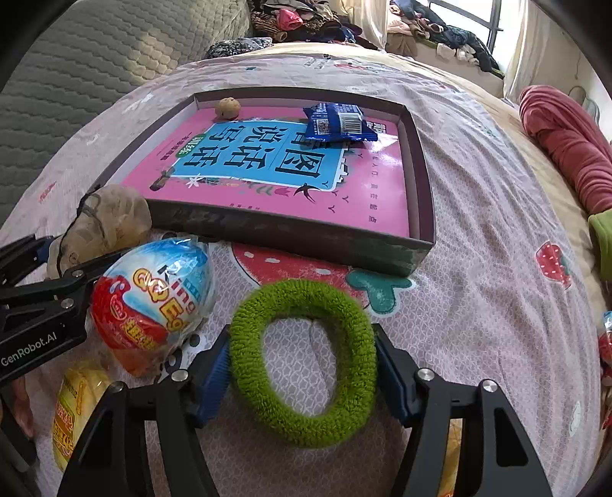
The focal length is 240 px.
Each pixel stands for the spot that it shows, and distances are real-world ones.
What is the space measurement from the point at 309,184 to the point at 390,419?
16.8 centimetres

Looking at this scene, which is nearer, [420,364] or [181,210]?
[420,364]

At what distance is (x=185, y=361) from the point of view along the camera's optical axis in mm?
108

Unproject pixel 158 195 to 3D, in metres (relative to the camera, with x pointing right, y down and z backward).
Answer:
(-0.133, -0.066, -0.179)

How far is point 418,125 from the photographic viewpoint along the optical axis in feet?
0.800

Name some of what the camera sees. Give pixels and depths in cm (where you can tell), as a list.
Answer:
- pink book (383, 191): 17.3 cm
- sheer cream drawstring pouch (106, 226): 9.5 cm
- shallow dark box (290, 233): 13.4 cm
- walnut (227, 107): 23.1 cm
- rolled pink blanket (566, 153)
- blue snack packet (337, 122): 19.3 cm

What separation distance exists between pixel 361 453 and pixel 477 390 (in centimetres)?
5.8

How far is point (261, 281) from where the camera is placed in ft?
0.448

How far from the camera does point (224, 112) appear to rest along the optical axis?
23.5 centimetres

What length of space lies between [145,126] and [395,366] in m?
0.443

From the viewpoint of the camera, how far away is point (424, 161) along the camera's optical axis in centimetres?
15.7

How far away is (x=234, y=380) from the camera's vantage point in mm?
100

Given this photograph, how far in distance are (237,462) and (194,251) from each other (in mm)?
106

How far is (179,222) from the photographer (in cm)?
14.9

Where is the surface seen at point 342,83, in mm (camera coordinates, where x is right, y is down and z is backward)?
(66, -318, -311)

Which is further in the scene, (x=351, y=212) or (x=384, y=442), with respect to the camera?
(x=351, y=212)

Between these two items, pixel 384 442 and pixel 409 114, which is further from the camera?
pixel 409 114

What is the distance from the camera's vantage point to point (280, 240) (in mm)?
140
